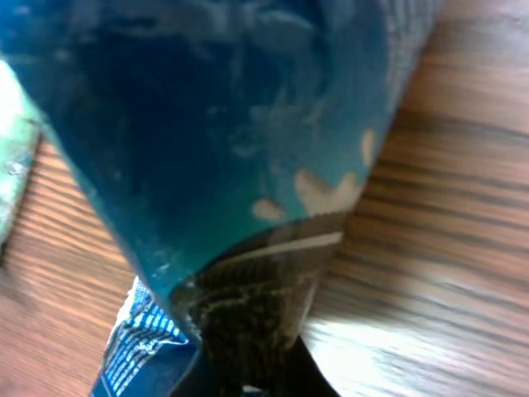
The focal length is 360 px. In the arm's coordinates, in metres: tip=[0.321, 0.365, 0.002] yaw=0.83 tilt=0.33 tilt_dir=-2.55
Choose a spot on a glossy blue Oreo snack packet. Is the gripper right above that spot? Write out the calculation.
Glossy blue Oreo snack packet: at (216, 100)
Going straight down, the gripper lands at: (266, 302)
Error right in the picture ≈ 0.001 m
Error up in the picture ≈ 0.060 m
Picture right, in the arm's axes = (cos(yaw), sin(yaw)) = (cos(0.83), sin(0.83)) = (0.675, 0.738)
Picture up, in the arm's axes = (-sin(yaw), cos(yaw)) = (-0.738, 0.675)
Move = error right × picture right + error up × picture up = 0.001 × (0.675, 0.738) + 0.060 × (-0.738, 0.675) = (-0.044, 0.041) m
Target = tip + move = (0.321, 0.365) + (-0.044, 0.041) = (0.277, 0.406) m
Distance to move = √((-0.044)² + 0.041²) = 0.060 m
Lined up (within 0.02 m)? 0.060 ≥ 0.02, so no
